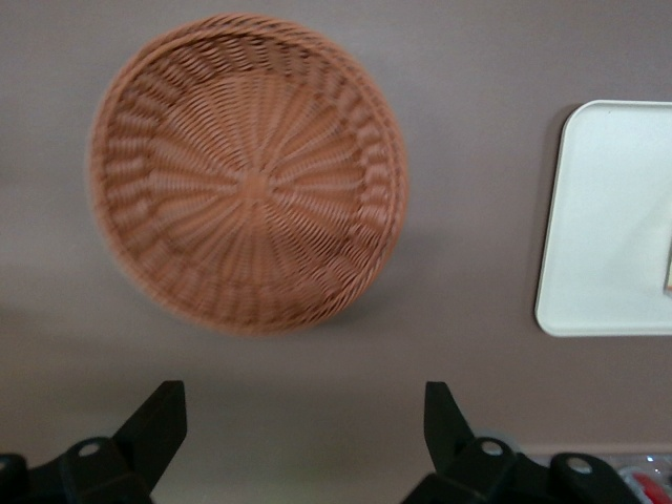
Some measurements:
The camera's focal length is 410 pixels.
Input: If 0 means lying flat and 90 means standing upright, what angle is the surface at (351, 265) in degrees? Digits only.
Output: 49
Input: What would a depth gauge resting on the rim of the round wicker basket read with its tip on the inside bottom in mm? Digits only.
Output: 44
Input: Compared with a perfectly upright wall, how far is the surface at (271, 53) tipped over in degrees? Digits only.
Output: 27
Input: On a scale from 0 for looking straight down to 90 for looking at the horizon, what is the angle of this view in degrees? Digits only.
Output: 14
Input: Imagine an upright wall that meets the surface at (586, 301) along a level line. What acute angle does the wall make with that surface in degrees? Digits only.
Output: 90
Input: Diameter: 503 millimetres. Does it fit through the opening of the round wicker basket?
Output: no
